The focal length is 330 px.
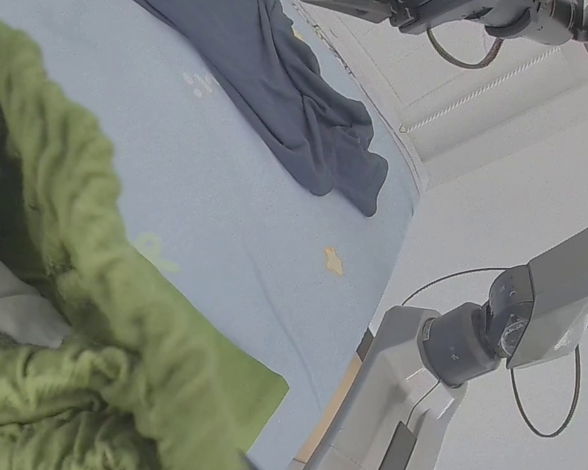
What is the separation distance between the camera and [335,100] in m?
0.48

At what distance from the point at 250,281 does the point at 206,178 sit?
0.323ft

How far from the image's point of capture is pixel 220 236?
0.27 m

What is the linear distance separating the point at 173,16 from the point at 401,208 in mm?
453

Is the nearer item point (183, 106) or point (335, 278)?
point (183, 106)

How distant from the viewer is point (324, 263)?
36.7 cm

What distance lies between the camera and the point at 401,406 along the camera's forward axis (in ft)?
1.17

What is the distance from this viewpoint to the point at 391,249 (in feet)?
1.66

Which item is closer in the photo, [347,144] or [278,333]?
[278,333]

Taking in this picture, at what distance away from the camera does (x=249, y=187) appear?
31.8cm

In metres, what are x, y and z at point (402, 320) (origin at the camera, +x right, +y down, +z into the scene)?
(0.146, 0.108, 0.434)

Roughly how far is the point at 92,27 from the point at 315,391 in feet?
1.36

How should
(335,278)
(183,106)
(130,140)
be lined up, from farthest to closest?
(335,278)
(183,106)
(130,140)

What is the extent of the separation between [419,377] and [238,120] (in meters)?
0.35

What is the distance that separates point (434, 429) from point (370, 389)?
10.7 cm

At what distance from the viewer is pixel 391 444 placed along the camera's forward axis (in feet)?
1.02

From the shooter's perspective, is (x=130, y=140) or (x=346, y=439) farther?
(x=346, y=439)

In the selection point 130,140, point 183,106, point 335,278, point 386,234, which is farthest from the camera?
point 386,234

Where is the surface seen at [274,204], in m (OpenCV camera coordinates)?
(-0.019, -0.030, 0.336)

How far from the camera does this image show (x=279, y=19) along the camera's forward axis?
500mm

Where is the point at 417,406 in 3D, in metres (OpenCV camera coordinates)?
(0.158, 0.193, 0.365)

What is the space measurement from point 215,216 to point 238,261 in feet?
0.14

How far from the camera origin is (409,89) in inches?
26.84
